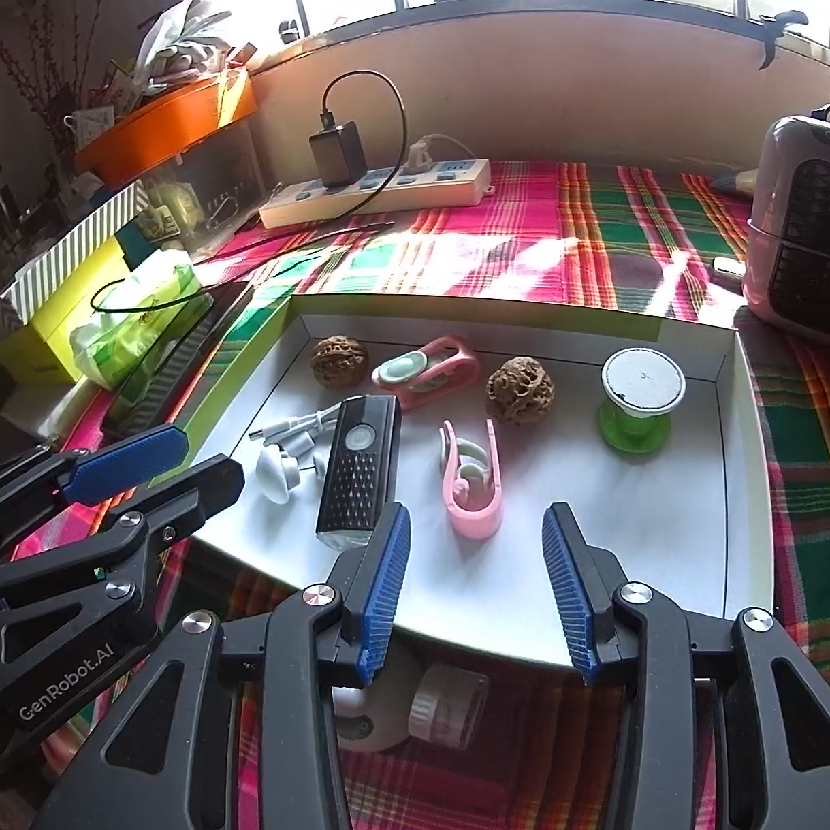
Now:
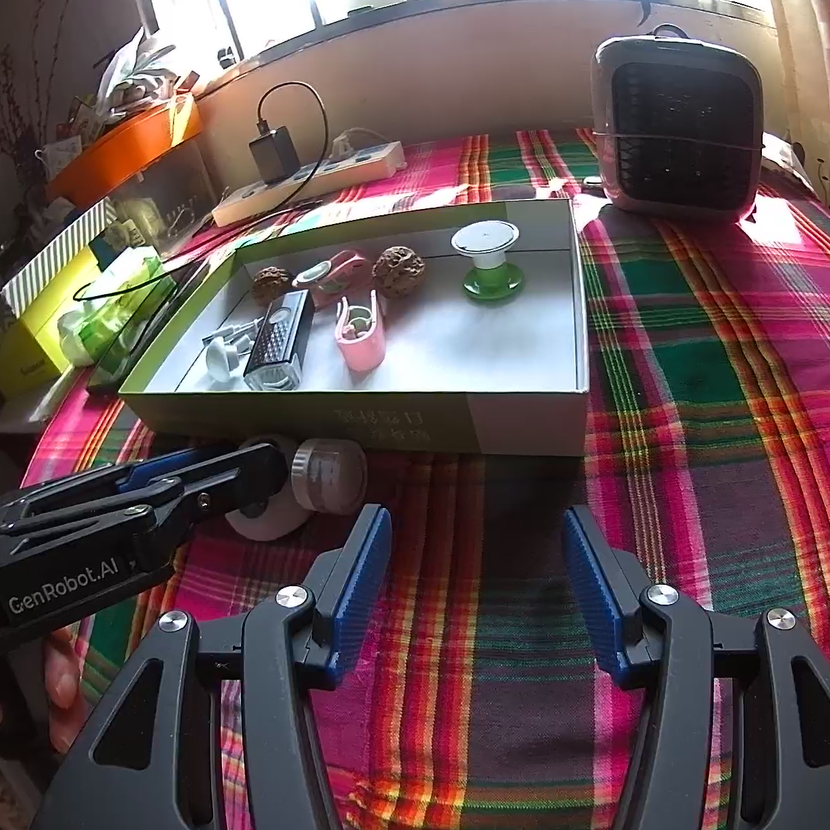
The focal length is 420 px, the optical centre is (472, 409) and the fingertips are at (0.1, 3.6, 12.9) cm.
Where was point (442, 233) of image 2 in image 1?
[572, 340]
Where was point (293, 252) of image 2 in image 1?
[368, 315]
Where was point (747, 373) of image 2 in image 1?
out of view
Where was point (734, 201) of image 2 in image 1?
out of view
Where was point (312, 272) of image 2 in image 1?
[400, 366]
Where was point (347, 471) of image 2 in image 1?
[474, 720]
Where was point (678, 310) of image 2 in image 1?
[819, 489]
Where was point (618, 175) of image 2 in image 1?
[770, 286]
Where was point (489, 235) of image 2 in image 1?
[650, 379]
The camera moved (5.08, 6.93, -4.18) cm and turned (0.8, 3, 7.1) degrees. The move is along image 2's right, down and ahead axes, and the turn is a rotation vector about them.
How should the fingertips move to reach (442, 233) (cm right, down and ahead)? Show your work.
Same point in image 1: (572, 340)
Lens distortion: too large to triangulate
Depth by eye ≈ 23.5 cm
Right of the camera ≈ -1.8 cm
Down from the camera ≈ -10.5 cm
From the fingertips = (right, down, depth) − fingertips = (-1.8, -10.5, 23.5) − (0.1, 3.6, 12.9) = (-1.9, -14.1, 10.6) cm
Between the fingers? no
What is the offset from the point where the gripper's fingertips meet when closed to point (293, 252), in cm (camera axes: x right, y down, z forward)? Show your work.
Same point in image 1: (368, 315)
Lens distortion: too large to triangulate
Depth by eye ≈ 25.7 cm
Right of the camera ≈ -12.4 cm
Down from the camera ≈ -10.9 cm
From the fingertips = (right, down, depth) − fingertips = (-12.4, -10.9, 25.7) − (0.1, 3.6, 12.9) = (-12.5, -14.5, 12.8) cm
Between the fingers? no
